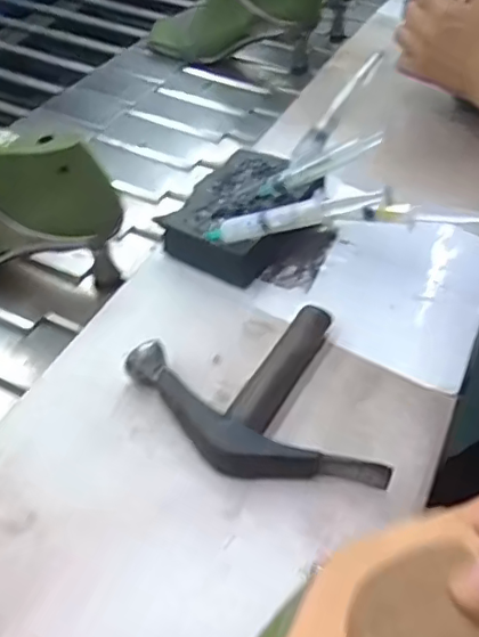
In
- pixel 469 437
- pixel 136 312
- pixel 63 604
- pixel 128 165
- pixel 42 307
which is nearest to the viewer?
pixel 63 604

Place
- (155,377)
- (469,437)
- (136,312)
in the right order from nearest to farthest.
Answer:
(155,377) < (136,312) < (469,437)

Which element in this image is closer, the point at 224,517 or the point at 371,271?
the point at 224,517

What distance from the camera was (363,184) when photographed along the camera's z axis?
1.913 ft

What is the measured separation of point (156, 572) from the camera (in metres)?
0.35

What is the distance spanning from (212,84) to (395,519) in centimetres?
64.7

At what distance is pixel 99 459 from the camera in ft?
1.29

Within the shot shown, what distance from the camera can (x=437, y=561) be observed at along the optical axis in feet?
0.84

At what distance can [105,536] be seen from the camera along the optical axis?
361 mm

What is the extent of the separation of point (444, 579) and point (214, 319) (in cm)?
25.6

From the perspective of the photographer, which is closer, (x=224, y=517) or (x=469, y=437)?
(x=224, y=517)

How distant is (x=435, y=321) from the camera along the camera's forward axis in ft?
1.54

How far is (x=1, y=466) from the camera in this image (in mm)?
388

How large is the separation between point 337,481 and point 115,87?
614 mm

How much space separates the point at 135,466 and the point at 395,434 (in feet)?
0.52

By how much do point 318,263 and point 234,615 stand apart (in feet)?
0.88

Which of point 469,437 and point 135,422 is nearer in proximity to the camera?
point 135,422

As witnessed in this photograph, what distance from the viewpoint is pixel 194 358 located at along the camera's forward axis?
44.3cm

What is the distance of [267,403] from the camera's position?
0.40 metres

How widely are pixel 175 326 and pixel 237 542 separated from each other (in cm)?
15.8

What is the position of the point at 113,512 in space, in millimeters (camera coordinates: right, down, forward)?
(-69, 107, 371)

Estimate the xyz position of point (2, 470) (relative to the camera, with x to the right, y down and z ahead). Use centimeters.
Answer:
(-13.5, 8.6, 38.6)

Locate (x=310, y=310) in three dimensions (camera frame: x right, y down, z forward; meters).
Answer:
(0.049, -0.006, 0.442)
